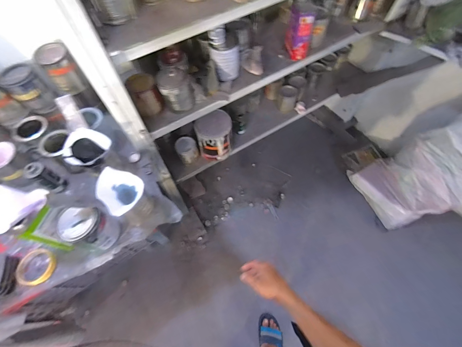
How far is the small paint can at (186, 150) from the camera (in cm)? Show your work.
Edges: (180, 137), (194, 161)
Actual size ≈ 13.7 cm
Size in pixels = √((194 − 180)² + (161 − 137)²) = 28 px
Focal length ≈ 220 px
Distance from the camera = focal length × actual size ÷ size in pixels = 220 × 13.7 ÷ 28 = 107.6 cm
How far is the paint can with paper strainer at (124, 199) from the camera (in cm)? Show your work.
Edges: (96, 182), (153, 209)
Actual size ≈ 18.2 cm
Size in pixels = √((153 − 96)² + (209 − 182)²) = 63 px
Distance from the camera = focal length × actual size ÷ size in pixels = 220 × 18.2 ÷ 63 = 63.6 cm
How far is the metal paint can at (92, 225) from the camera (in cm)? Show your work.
Edges: (56, 220), (120, 234)
Actual size ≈ 17.7 cm
Size in pixels = √((120 − 56)² + (234 − 220)²) = 66 px
Distance from the camera = focal length × actual size ÷ size in pixels = 220 × 17.7 ÷ 66 = 59.0 cm
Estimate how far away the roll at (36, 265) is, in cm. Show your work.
Edges: (16, 267), (56, 266)
Actual size ≈ 11.0 cm
Size in pixels = √((56 − 16)² + (267 − 266)²) = 40 px
Distance from the camera = focal length × actual size ÷ size in pixels = 220 × 11.0 ÷ 40 = 60.5 cm
